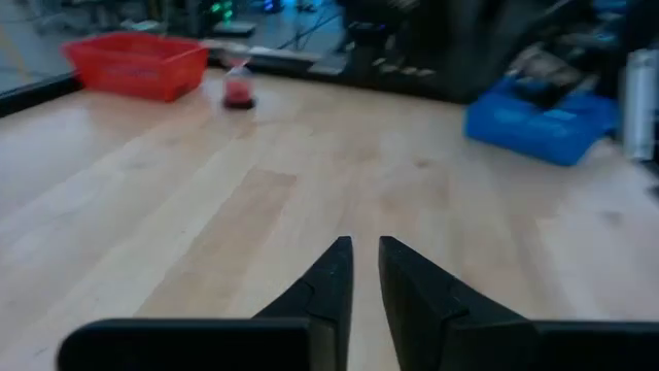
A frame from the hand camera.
Need the closer of pixel 497,287 and pixel 499,103 to the camera.
I'd say pixel 497,287.
In this picture, how far from the camera is pixel 78,99? Answer in m.
Close to 0.423 m.
Pixel 187,164 or pixel 526,119, farther from camera?
That would be pixel 526,119.
Judge whether pixel 177,77 lies more than 0.9 m away from the camera.
No
Where along the depth axis is pixel 180,28, counting from the camera? Answer in m.
I'd estimate 3.813 m.
